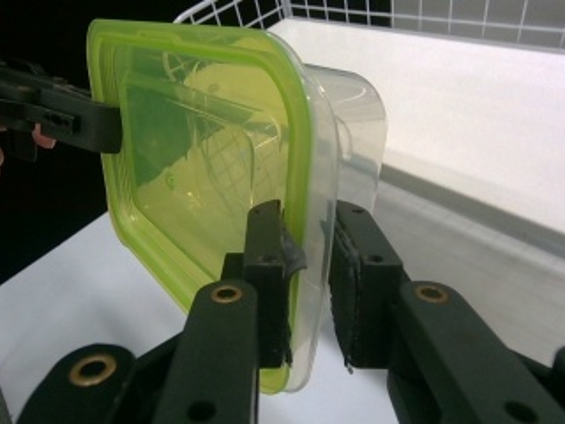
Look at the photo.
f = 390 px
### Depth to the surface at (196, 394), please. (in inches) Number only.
1.8

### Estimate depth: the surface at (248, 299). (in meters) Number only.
0.066

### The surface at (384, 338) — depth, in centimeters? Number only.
7.7

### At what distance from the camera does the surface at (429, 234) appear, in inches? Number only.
15.9

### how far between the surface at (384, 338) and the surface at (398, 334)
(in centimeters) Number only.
0.4

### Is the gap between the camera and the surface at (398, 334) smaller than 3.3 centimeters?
no

